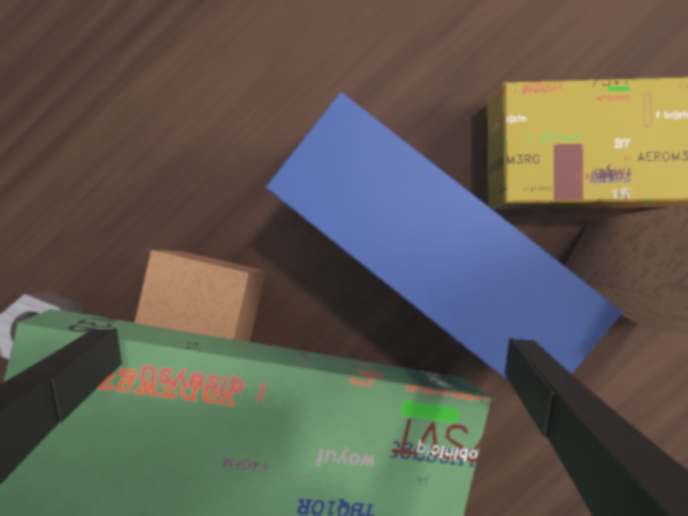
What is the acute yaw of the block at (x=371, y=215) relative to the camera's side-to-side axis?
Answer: 39°
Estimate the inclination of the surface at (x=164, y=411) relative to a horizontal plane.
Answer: 17°
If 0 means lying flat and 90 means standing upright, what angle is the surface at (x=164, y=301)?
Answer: 0°
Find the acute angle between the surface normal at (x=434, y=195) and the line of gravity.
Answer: 0°
